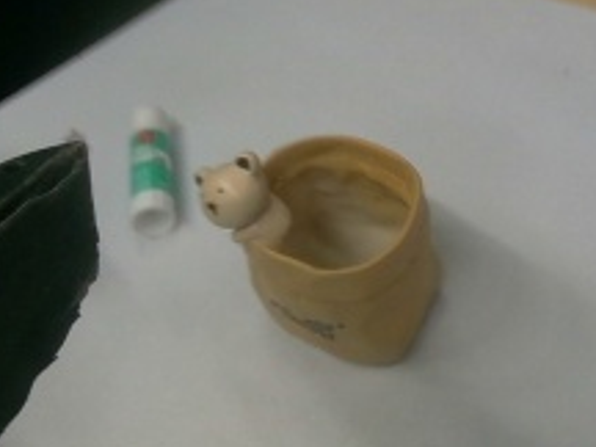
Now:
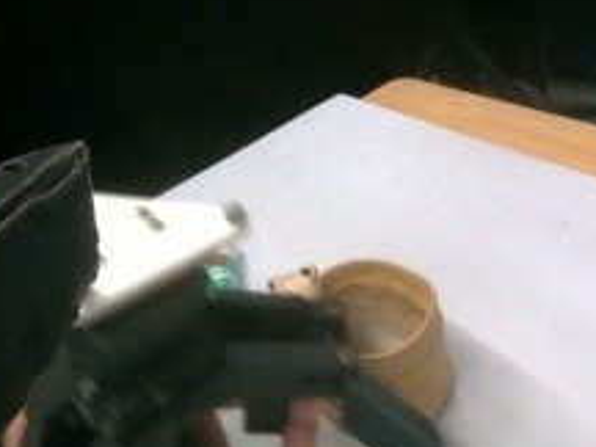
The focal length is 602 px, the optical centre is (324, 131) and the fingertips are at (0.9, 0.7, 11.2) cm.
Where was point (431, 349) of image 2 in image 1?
[415, 252]
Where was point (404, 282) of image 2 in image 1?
[377, 164]
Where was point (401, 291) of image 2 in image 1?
[373, 174]
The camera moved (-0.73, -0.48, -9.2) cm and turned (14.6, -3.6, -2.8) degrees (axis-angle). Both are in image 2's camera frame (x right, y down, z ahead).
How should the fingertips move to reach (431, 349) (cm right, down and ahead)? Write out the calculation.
Same point in image 1: (415, 252)
Lens distortion: small
Corrected for the turn = (415, 252) rotated by (-14.6, 3.6, 2.8) degrees = (454, 433)
Parallax in y = 433 - 349 = 84 px
Pixels from centre = 433 - 131 = 302 px
Depth = (focal length * move down - pixels from centre * move ahead) / parallax = (602 * (-0.48) - 302 * (-9.2)) / 84 = (-288.96 - (-2778.4)) / 84 = 2489.44 / 84 = 29.6 cm
Right of the camera = (x - centre x) * depth / focal length = (431 - 324) * 29.6 / 602 = 5.3 cm
Down from the camera = (y - centre y) * depth / focal length = (349 - 131) * 29.6 / 602 = 10.7 cm
Offset = (right, down, depth) - fingertips = (5.3, 10.7, 29.6) - (0.9, 0.7, 11.2) = (4.4, 10.0, 18.4) cm
Between the fingers? no
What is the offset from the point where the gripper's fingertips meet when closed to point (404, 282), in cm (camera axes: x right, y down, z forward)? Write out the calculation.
Same point in image 1: (377, 164)
Lens distortion: small
Corrected for the turn = (377, 164) rotated by (-14.6, 3.6, 2.8) degrees = (413, 328)
Parallax in y = 328 - 282 = 46 px
Pixels from centre = 328 - 131 = 197 px
Depth = (focal length * move down - pixels from centre * move ahead) / parallax = (602 * (-0.48) - 197 * (-9.2)) / 46 = (-288.96 - (-1812.4)) / 46 = 1523.44 / 46 = 33.1 cm
Right of the camera = (x - centre x) * depth / focal length = (404 - 324) * 33.1 / 602 = 4.4 cm
Down from the camera = (y - centre y) * depth / focal length = (282 - 131) * 33.1 / 602 = 8.3 cm
Offset = (right, down, depth) - fingertips = (4.4, 8.3, 33.1) - (0.9, 0.7, 11.2) = (3.5, 7.6, 21.9) cm
Between the fingers? no
